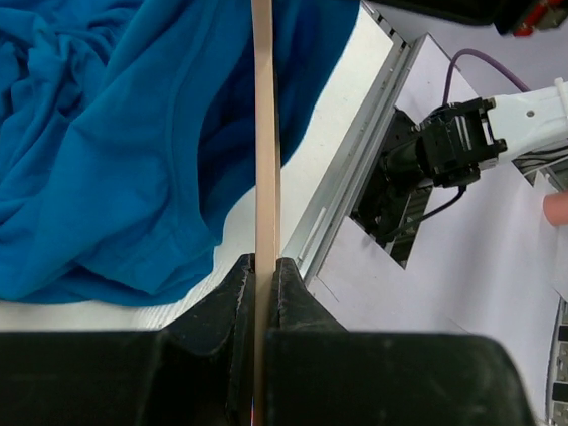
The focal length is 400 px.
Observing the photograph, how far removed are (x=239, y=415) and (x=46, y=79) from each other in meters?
0.276

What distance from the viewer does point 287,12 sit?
0.504ft

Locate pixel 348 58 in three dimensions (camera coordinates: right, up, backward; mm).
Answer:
(90, 215, -553)

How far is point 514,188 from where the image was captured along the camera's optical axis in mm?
726

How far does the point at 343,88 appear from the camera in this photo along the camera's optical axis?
0.532 m

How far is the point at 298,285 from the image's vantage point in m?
0.111

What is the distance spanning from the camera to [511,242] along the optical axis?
0.681 metres

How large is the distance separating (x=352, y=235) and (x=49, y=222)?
0.329m

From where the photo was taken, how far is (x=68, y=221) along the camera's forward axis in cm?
24.0

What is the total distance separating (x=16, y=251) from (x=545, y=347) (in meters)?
0.783

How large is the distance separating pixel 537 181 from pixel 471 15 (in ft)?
2.526

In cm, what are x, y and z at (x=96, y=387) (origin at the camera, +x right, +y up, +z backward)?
(-1.5, -1.4, -3.2)

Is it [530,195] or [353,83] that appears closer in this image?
[353,83]

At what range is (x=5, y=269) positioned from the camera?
0.856 feet

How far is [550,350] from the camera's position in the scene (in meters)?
0.679

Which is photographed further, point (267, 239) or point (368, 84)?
point (368, 84)

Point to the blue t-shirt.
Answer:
(89,139)

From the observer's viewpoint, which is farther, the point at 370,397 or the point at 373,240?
the point at 373,240
